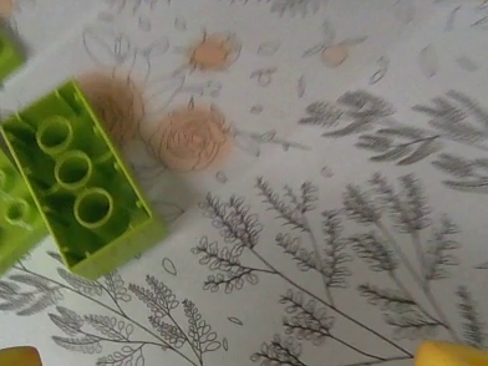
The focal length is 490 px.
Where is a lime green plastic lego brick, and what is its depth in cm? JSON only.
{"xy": [101, 220], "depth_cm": 15.5}
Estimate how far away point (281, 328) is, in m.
0.16
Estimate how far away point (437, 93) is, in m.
0.18
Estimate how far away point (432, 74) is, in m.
0.18
